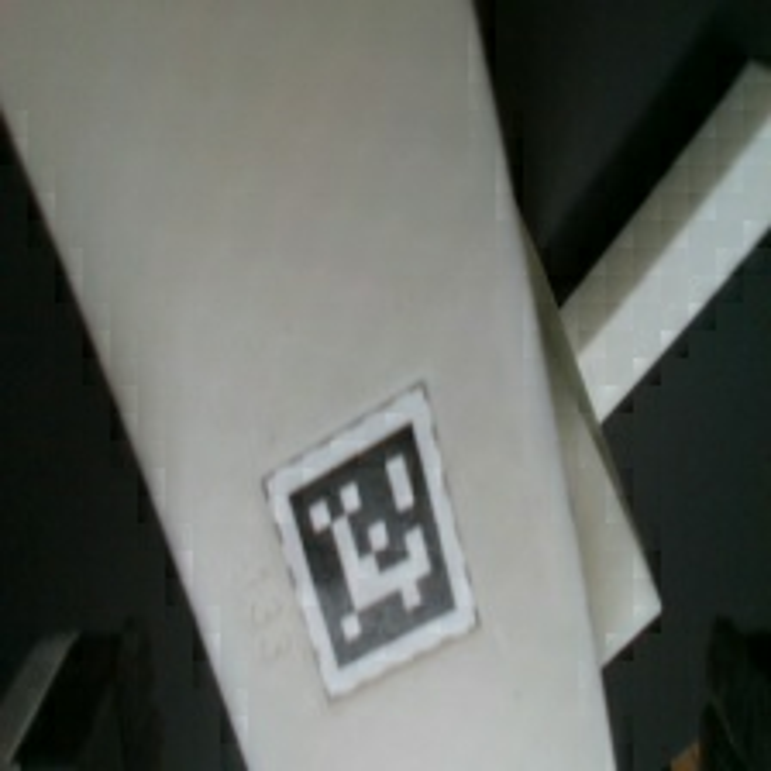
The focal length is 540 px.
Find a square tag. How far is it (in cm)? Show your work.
Pixel: (366, 521)
Edges: (290, 565), (453, 522)
Apparent span = √((453 − 290)² + (565 − 522)²) = 169 px
Real span ≈ 2.5 cm
Distance from the camera = focal length × real span ÷ apparent span = 540 × 2.5 ÷ 169 = 8.0 cm
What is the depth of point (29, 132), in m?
0.071
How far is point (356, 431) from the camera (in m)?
0.078
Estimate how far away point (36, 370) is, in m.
0.260
